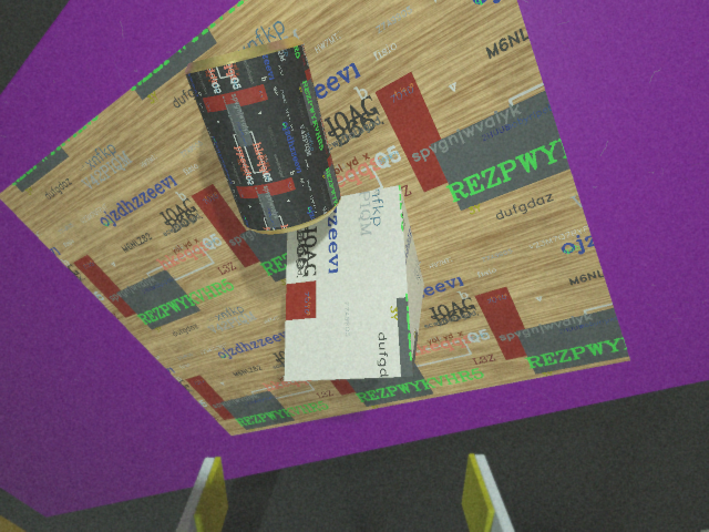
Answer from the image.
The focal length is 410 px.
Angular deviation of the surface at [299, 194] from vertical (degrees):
53
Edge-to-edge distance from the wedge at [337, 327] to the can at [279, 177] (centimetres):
0.9
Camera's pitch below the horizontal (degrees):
55
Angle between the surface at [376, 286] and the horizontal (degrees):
48
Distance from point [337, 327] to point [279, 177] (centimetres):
11.6
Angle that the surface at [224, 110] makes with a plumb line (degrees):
83
